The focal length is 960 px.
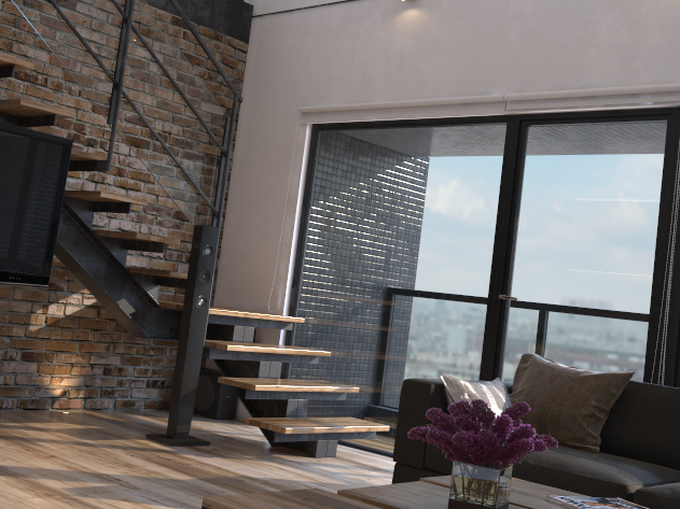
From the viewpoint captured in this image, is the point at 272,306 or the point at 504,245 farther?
the point at 272,306

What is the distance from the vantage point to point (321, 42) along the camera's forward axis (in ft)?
21.1

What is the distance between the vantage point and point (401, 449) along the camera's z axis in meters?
4.10

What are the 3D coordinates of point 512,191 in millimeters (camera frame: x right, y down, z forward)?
(972, -359, 5378)

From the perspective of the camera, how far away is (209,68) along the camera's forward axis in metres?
6.66

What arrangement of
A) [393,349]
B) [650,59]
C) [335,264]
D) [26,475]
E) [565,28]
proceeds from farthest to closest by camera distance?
[335,264]
[393,349]
[565,28]
[650,59]
[26,475]

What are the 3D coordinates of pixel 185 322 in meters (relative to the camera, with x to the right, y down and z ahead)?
(-0.85, 0.37, 5.30)

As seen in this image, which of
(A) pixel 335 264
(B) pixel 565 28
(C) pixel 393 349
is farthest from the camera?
(A) pixel 335 264

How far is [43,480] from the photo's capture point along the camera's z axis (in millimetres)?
3936

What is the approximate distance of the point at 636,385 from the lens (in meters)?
4.25

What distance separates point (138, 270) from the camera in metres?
5.58

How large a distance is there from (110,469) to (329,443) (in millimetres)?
1460

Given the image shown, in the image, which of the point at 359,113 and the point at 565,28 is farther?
the point at 359,113

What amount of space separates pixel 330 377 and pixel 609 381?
2.29 metres

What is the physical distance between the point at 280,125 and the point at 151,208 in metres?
1.06

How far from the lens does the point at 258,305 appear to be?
6526 millimetres

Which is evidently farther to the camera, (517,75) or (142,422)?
(142,422)

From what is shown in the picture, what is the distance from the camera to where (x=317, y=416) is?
242 inches

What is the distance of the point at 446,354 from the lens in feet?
18.2

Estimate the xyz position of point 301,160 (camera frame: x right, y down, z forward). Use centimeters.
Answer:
(-26, -63, 642)

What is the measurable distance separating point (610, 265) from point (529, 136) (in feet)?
2.94

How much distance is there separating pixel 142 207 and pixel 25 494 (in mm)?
2927

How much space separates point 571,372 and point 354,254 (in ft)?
6.93
